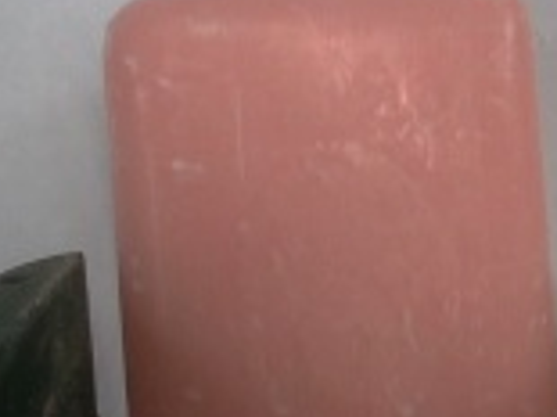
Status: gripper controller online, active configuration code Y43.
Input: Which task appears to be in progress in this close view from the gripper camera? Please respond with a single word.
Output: Grasping
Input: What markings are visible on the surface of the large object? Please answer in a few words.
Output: Pale scratches and scuffs
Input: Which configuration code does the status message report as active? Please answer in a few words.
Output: Configuration code Y43
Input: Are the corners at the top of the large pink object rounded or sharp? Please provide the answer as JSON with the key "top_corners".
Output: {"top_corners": "rounded"}
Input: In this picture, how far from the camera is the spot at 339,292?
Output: approximately 3.6 inches
